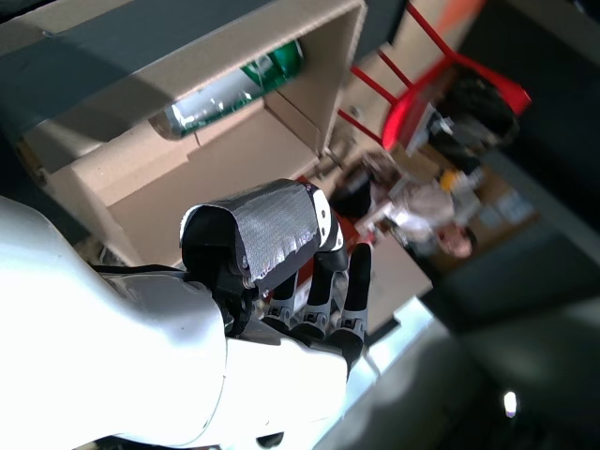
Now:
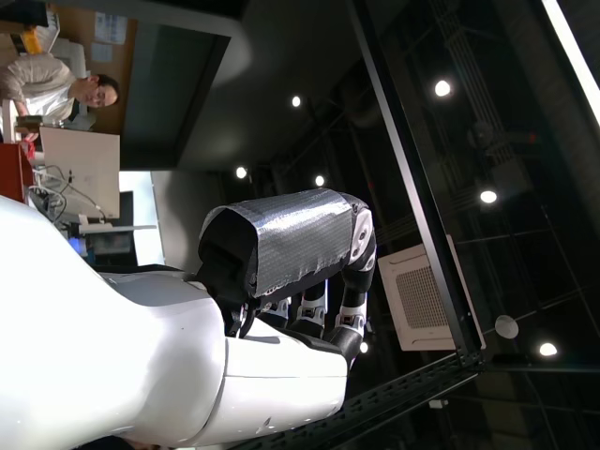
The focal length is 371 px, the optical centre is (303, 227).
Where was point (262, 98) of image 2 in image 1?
hidden
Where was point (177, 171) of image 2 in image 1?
hidden
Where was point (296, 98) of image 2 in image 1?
hidden
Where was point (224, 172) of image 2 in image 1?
hidden
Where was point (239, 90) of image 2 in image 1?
hidden
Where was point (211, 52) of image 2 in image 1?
hidden
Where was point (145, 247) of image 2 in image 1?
hidden
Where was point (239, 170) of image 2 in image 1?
hidden
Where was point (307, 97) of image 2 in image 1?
hidden
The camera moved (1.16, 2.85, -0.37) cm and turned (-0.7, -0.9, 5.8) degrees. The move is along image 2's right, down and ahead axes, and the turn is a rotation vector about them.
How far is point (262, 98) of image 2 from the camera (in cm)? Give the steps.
In image 1: hidden, so can't triangulate
Estimated depth ~ 418.6 cm
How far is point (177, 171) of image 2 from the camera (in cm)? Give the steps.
In image 1: hidden, so can't triangulate
Estimated depth ~ 526.0 cm
